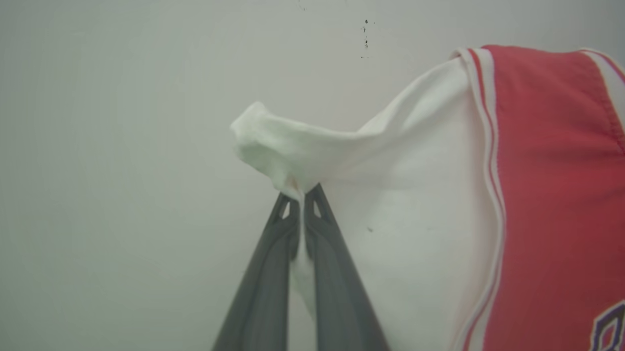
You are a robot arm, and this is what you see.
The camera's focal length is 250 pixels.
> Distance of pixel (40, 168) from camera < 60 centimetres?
Yes.
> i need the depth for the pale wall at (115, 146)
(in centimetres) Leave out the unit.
34.1
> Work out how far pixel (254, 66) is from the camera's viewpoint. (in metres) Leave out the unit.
0.309
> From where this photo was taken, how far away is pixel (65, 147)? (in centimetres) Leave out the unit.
33.6
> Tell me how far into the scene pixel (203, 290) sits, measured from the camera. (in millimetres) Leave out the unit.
414
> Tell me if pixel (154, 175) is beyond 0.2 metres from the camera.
Yes.
